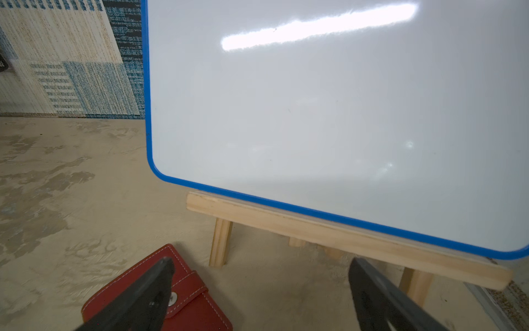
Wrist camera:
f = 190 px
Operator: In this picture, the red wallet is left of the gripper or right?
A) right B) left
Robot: B
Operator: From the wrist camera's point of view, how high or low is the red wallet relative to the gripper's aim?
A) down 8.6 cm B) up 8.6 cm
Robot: A
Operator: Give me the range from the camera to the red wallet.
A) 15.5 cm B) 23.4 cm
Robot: A
